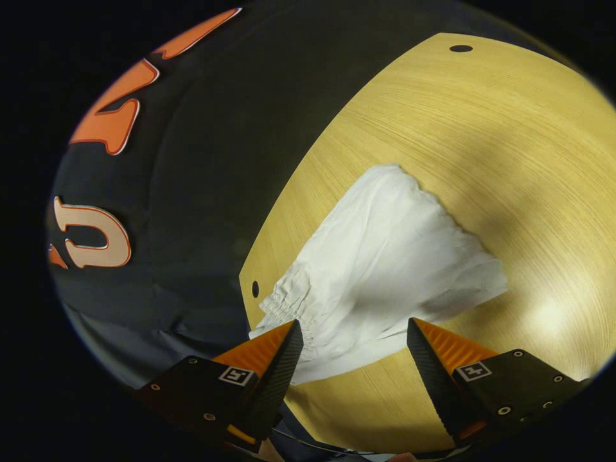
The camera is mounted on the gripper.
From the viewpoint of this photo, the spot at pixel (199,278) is five hundred twenty-seven millimetres away.
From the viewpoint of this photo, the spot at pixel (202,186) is three hundred eighty-nine millimetres away.
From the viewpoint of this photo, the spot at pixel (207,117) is three hundred seven millimetres away.
